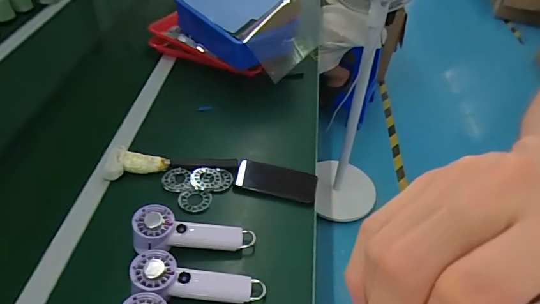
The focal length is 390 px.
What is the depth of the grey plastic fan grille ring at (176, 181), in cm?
74.0
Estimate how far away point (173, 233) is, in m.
0.62
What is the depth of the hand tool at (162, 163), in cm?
76.5
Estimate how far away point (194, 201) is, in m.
0.72
